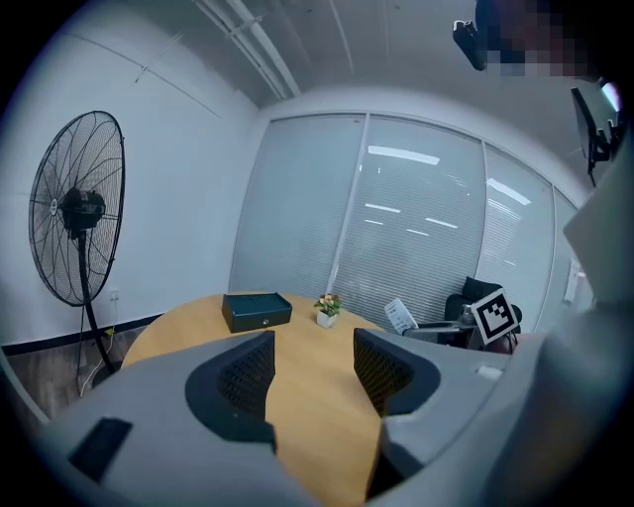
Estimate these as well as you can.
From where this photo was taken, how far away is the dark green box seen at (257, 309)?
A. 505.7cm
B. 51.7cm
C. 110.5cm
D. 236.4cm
B.
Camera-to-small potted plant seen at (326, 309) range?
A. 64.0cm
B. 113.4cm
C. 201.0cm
A.
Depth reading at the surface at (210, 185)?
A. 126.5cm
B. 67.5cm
A.
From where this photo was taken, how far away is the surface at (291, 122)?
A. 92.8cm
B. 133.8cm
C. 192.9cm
B.
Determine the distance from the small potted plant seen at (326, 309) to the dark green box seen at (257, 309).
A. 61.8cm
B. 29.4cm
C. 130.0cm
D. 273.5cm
B.
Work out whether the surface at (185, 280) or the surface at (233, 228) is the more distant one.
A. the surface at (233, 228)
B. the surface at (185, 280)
A.
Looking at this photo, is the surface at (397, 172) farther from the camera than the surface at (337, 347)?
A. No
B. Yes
B.
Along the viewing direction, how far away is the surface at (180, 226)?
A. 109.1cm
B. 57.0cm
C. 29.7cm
A.
